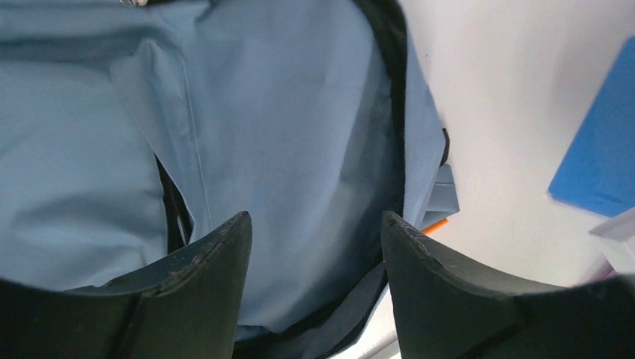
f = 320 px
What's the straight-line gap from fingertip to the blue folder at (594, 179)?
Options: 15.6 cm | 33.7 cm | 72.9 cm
33.7 cm
